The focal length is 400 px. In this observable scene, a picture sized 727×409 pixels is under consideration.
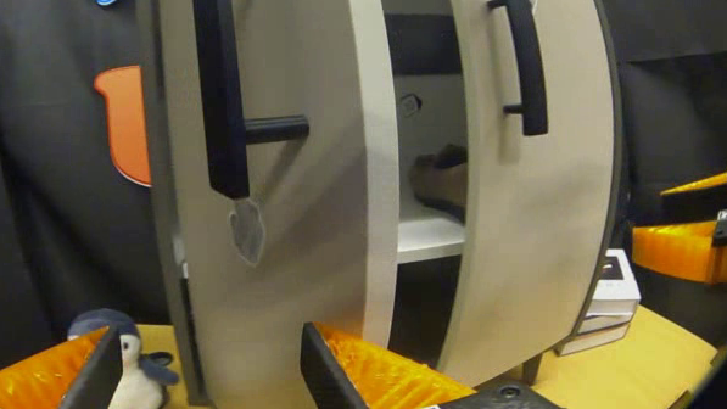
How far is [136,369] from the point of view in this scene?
1.504 feet

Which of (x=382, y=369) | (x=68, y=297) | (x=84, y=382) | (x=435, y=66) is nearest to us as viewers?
(x=84, y=382)

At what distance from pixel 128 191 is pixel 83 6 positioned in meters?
0.52

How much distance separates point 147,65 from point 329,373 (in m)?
0.31

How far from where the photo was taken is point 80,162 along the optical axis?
67.3 centimetres

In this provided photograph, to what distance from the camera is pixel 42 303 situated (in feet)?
2.22

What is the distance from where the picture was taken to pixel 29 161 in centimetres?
59.7

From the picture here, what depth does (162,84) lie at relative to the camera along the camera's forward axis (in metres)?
0.29

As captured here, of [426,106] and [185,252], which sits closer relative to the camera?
[185,252]

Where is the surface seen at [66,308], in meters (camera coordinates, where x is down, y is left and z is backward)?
(0.340, 0.722, -0.754)

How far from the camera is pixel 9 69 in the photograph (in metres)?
0.51

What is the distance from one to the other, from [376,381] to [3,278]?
864mm

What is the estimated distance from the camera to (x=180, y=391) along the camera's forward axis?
0.53m

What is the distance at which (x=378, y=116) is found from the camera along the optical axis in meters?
0.13

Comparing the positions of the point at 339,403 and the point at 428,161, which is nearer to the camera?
the point at 339,403

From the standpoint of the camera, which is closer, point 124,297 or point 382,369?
point 382,369

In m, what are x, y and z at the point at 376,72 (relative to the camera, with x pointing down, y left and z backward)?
(-0.050, -0.007, -0.126)

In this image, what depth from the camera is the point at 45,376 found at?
74mm

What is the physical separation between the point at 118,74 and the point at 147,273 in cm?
53.3

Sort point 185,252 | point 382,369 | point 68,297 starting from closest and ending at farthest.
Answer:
point 382,369 → point 185,252 → point 68,297

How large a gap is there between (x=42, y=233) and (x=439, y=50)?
37.74 inches

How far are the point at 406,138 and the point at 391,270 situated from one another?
489 mm

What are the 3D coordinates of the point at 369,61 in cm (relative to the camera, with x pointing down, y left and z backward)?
(-5.4, -0.5, -12.4)
